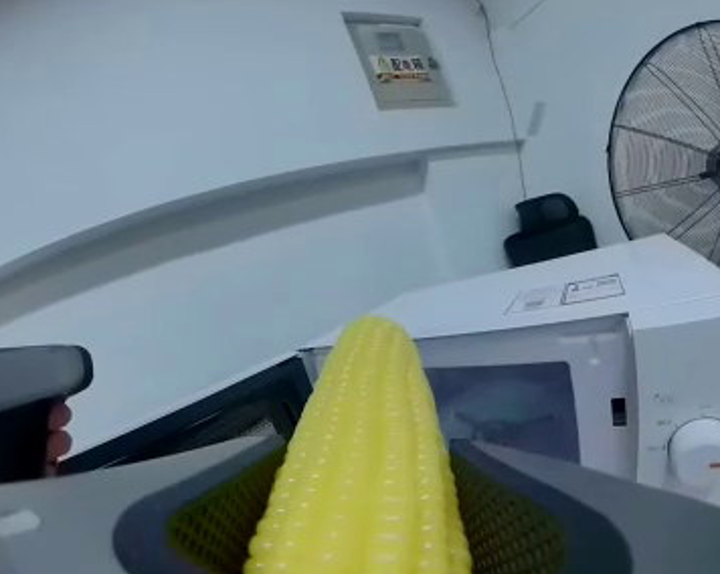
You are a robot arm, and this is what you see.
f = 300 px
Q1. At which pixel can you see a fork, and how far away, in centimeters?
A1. I don't see a fork.

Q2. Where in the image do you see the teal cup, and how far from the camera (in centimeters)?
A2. This photo doesn't show any teal cup.

Q3. What's the range from the camera to the spot at column 150, row 348 in centimeters?
A3. Estimated at 97.5 centimeters.

